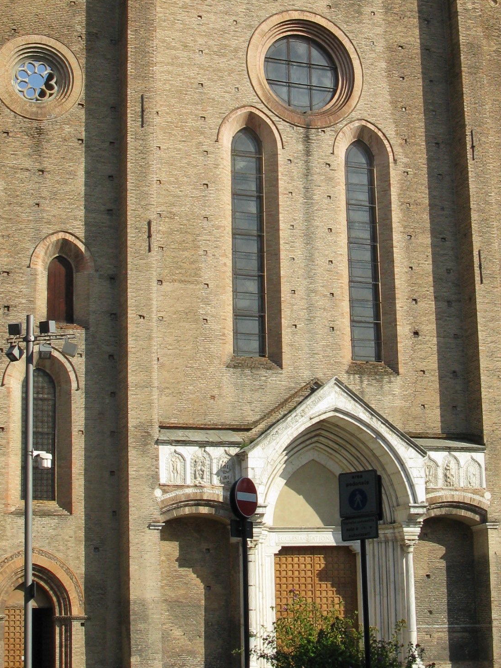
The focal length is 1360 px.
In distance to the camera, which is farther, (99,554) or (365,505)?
(99,554)

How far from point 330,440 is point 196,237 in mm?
5203

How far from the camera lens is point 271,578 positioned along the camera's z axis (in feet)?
94.1

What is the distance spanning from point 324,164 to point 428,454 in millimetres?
6905

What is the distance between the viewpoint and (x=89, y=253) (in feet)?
93.6

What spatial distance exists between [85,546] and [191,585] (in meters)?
2.32

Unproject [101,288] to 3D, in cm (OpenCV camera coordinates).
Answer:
(-313, -97, 2851)

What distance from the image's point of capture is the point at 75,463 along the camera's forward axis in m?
27.6

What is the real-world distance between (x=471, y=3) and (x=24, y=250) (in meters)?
12.5

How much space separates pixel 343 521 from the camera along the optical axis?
459 inches

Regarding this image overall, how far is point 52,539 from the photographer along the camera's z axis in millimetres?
27171

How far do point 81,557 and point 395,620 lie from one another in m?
7.34

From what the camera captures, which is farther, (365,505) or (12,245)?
(12,245)

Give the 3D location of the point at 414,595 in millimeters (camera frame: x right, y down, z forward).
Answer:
(3503, 5566, 29155)

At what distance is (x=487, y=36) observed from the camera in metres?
33.0

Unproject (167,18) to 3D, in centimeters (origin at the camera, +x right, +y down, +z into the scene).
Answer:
(-185, -702, 3006)

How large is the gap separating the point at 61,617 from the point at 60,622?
0.09m

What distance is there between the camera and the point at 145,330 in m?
27.8

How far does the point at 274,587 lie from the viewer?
28879 millimetres

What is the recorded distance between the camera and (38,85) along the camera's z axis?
96.1 ft

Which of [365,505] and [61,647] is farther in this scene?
[61,647]
